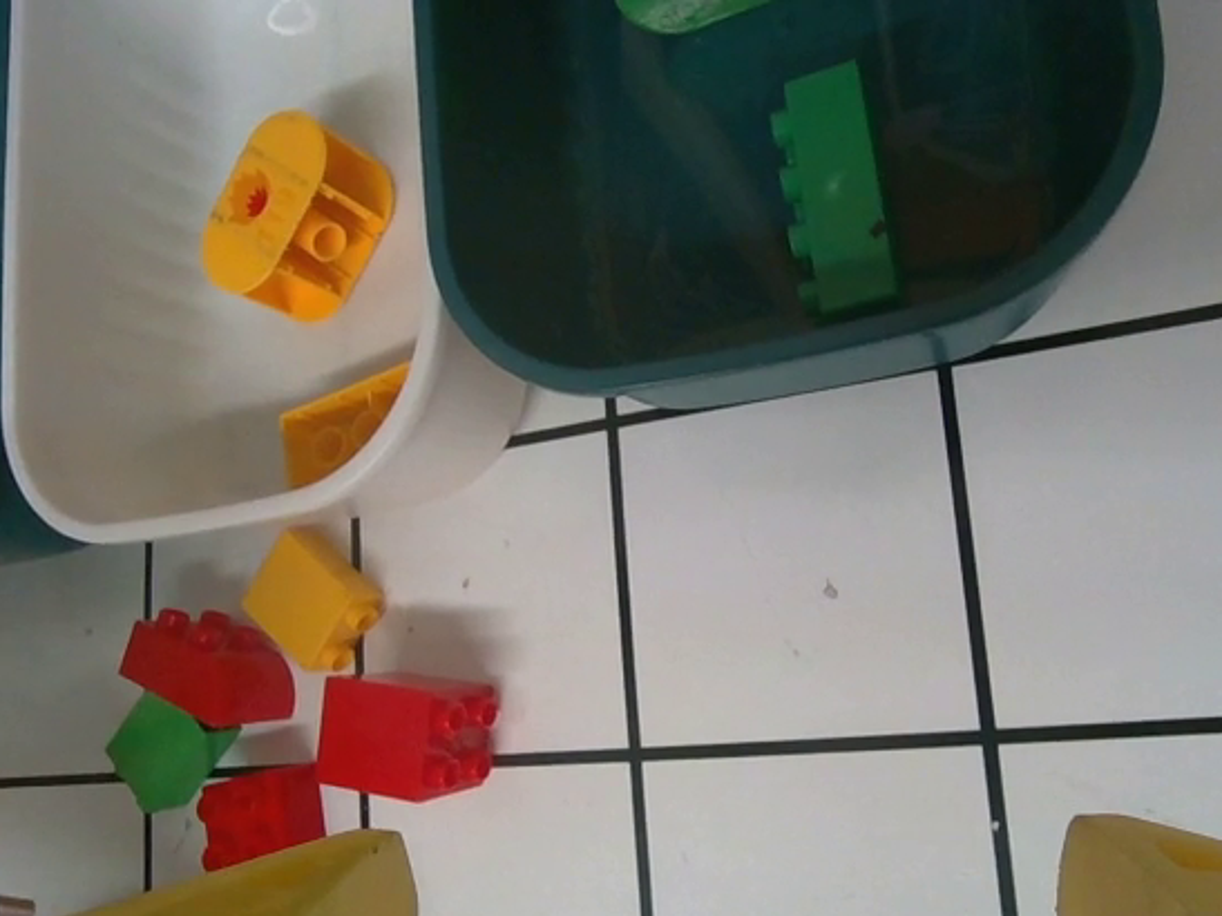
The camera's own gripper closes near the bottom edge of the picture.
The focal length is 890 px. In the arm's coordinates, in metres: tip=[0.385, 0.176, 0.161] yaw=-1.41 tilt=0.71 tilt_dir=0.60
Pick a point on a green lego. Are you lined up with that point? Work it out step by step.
Green lego: pixel (825, 132)
Going straight down, the gripper lands at: (925, 762)
Error right in the picture ≈ -0.010 m
Error up in the picture ≈ 0.156 m
Picture right, in the arm's axes = (cos(yaw), sin(yaw)) = (cos(-1.41), sin(-1.41)) = (0.160, -0.987)
Picture up, in the arm's axes = (-sin(yaw), cos(yaw)) = (0.987, 0.160)
Move = error right · picture right + error up · picture up = -0.010 · (0.160, -0.987) + 0.156 · (0.987, 0.160) = (0.152, 0.035) m
Goal = tip + move = (0.385, 0.176) + (0.152, 0.035) = (0.537, 0.211) m
Length of the move = √(0.152² + 0.035²) = 0.156 m
Lined up (within 0.02 m)? 0.156 ≥ 0.02, so no
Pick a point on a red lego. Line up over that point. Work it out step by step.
Red lego: pixel (403, 736)
Going straight down, the gripper lands at: (925, 762)
Error right in the picture ≈ -0.141 m
Error up in the picture ≈ 0.009 m
Picture right, in the arm's axes = (cos(yaw), sin(yaw)) = (cos(-1.41), sin(-1.41)) = (0.160, -0.987)
Picture up, in the arm's axes = (-sin(yaw), cos(yaw)) = (0.987, 0.160)
Move = error right · picture right + error up · picture up = -0.141 · (0.160, -0.987) + 0.009 · (0.987, 0.160) = (-0.014, 0.141) m
Goal = tip + move = (0.385, 0.176) + (-0.014, 0.141) = (0.371, 0.317) m
Length of the move = √((-0.014)² + 0.141²) = 0.142 m
Lined up before the move (within 0.02 m)? 0.142 ≥ 0.02, so no
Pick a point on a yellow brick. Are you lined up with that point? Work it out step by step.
Yellow brick: pixel (307, 597)
Going straight down, the gripper lands at: (925, 762)
Error right in the picture ≈ -0.192 m
Error up in the picture ≈ 0.051 m
Picture right, in the arm's axes = (cos(yaw), sin(yaw)) = (cos(-1.41), sin(-1.41)) = (0.160, -0.987)
Picture up, in the arm's axes = (-sin(yaw), cos(yaw)) = (0.987, 0.160)
Move = error right · picture right + error up · picture up = -0.192 · (0.160, -0.987) + 0.051 · (0.987, 0.160) = (0.020, 0.198) m
Goal = tip + move = (0.385, 0.176) + (0.020, 0.198) = (0.405, 0.374) m
Length of the move = √(0.020² + 0.198²) = 0.199 m
Lined up (within 0.02 m)? 0.199 ≥ 0.02, so no
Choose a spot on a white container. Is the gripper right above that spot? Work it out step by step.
White container: pixel (148, 380)
Going straight down, the gripper lands at: (925, 762)
Error right in the picture ≈ -0.256 m
Error up in the picture ≈ 0.131 m
Picture right, in the arm's axes = (cos(yaw), sin(yaw)) = (cos(-1.41), sin(-1.41)) = (0.160, -0.987)
Picture up, in the arm's axes = (-sin(yaw), cos(yaw)) = (0.987, 0.160)
Move = error right · picture right + error up · picture up = -0.256 · (0.160, -0.987) + 0.131 · (0.987, 0.160) = (0.088, 0.274) m
Goal = tip + move = (0.385, 0.176) + (0.088, 0.274) = (0.473, 0.450) m
Length of the move = √(0.088² + 0.274²) = 0.288 m
Lined up (within 0.02 m)? 0.288 ≥ 0.02, so no
